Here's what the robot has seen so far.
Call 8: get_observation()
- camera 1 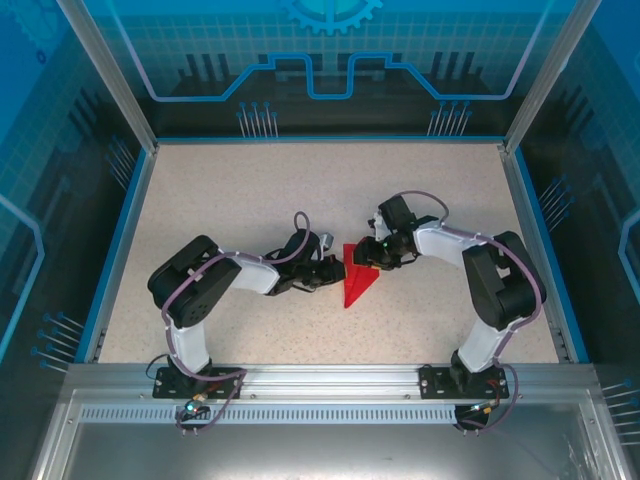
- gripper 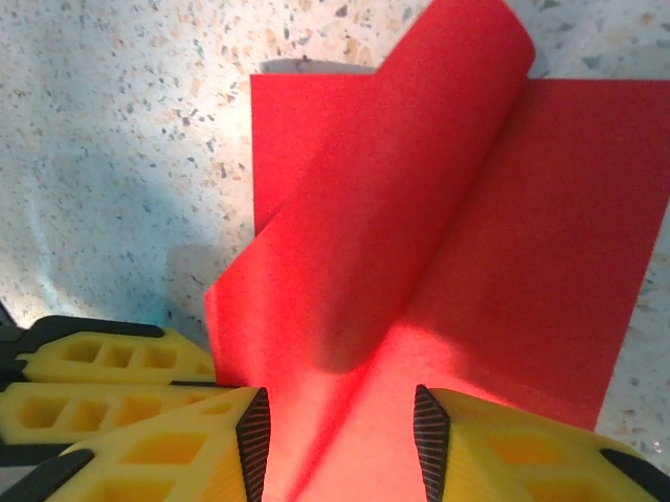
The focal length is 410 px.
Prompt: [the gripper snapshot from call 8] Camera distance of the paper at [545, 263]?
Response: Approx. 8.4 centimeters

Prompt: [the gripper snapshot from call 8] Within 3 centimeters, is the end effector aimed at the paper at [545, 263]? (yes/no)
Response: No

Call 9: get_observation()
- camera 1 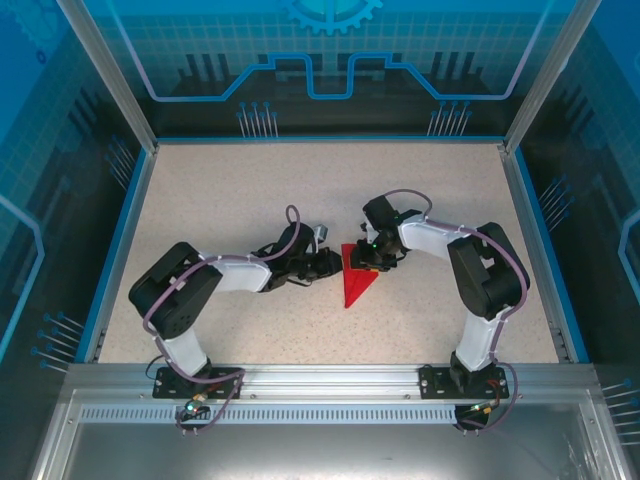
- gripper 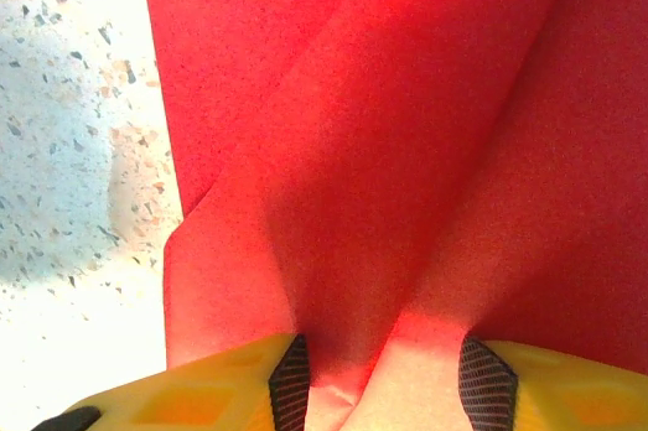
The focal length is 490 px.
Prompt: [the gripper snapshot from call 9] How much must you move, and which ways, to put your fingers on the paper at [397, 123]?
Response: 0.0 centimeters right, 4.6 centimeters up and 0.3 centimeters forward

